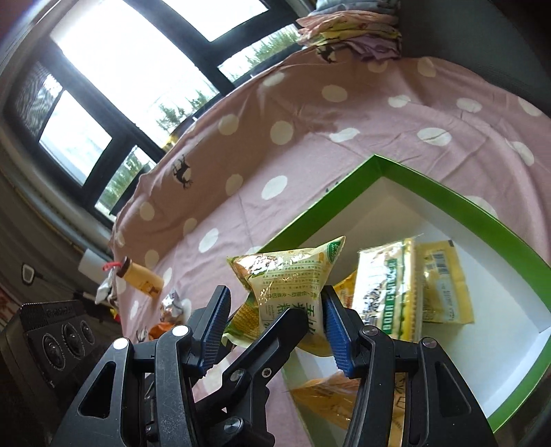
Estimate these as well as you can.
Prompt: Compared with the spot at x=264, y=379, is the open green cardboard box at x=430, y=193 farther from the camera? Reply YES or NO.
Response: YES

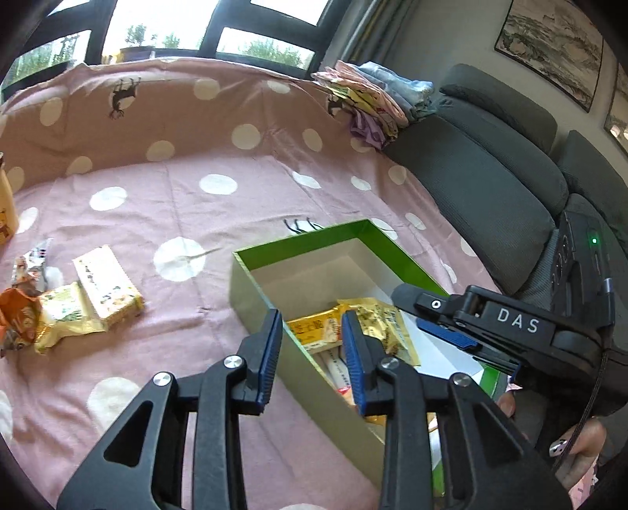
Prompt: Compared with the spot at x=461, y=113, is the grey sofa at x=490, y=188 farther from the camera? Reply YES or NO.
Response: NO

